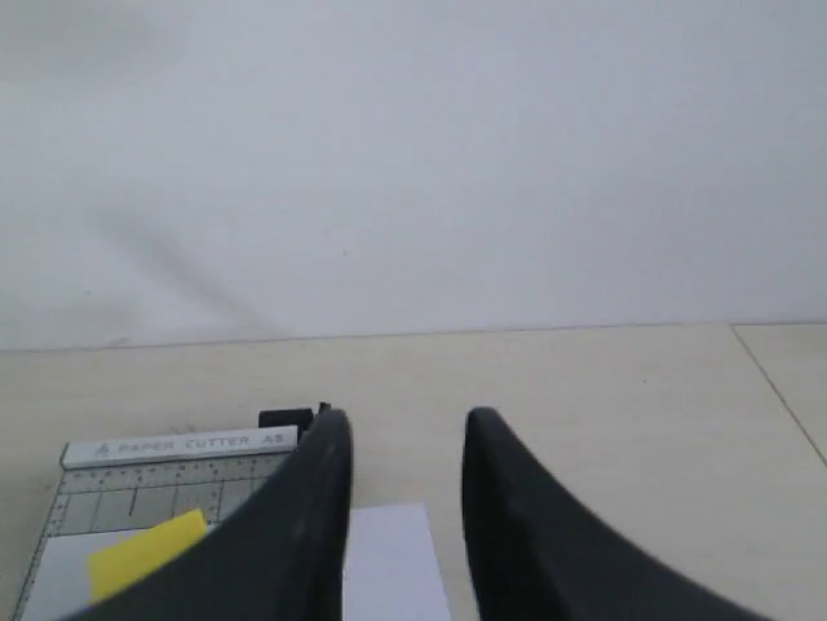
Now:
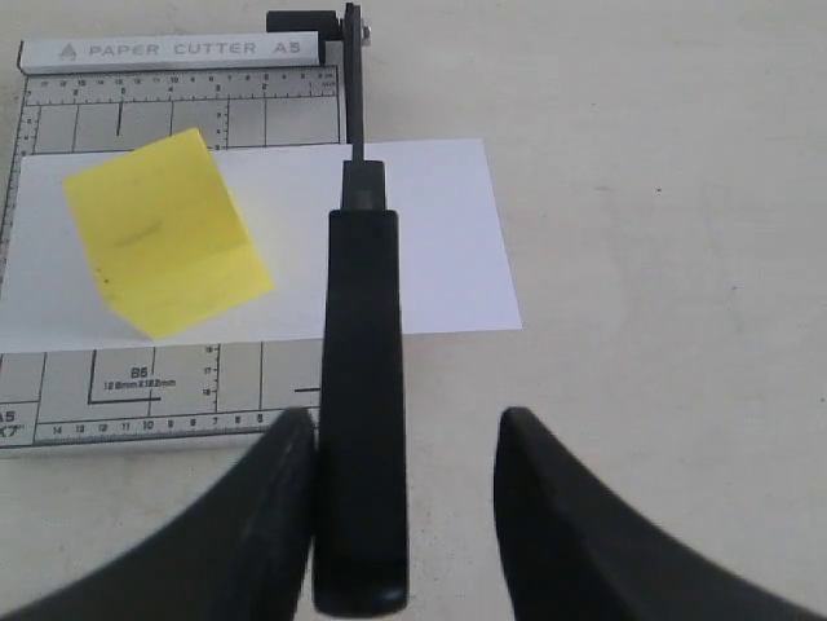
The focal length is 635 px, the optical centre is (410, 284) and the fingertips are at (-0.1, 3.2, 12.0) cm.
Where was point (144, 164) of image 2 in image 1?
[152, 541]
